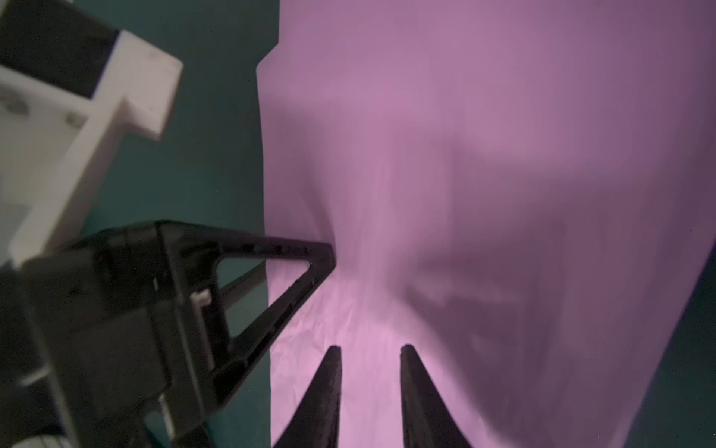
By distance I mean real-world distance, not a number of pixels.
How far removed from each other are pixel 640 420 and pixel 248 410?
0.248m

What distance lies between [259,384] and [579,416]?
0.210 m

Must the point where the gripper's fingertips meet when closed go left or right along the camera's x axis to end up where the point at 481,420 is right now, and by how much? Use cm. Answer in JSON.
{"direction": "right", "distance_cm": 6.1}

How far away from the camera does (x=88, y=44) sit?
0.282ft

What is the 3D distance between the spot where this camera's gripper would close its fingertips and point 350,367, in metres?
0.086

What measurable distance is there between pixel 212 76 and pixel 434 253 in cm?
25.5

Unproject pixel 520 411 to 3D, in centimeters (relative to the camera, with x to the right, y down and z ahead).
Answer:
(7.7, 9.2, 12.6)

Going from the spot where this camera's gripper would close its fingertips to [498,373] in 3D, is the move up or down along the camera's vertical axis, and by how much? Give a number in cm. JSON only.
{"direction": "down", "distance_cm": 2.6}

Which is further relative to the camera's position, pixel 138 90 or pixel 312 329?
pixel 312 329

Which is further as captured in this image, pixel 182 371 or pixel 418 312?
pixel 418 312

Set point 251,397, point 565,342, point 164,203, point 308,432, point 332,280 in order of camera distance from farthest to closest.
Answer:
point 164,203 → point 251,397 → point 332,280 → point 565,342 → point 308,432

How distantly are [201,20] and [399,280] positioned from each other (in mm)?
304

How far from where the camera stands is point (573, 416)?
0.386 ft

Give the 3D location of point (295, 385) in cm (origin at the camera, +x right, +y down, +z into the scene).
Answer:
(-5.5, 11.8, 18.8)

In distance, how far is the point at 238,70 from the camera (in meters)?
0.224

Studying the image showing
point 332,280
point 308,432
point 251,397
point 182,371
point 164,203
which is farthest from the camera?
point 164,203

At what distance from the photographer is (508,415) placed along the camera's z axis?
129 mm

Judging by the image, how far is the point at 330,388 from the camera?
83 millimetres

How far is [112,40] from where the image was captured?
89 millimetres

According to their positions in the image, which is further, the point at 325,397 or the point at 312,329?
the point at 312,329

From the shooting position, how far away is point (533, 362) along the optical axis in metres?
0.125

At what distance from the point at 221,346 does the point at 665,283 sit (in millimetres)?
186

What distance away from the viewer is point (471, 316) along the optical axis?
5.41 inches

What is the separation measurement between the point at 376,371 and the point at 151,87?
176mm

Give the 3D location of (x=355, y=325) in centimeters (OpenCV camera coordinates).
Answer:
(-0.8, 6.7, 16.7)

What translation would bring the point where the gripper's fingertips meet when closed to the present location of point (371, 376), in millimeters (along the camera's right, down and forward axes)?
(4, 45, 66)

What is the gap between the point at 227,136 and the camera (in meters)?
0.227
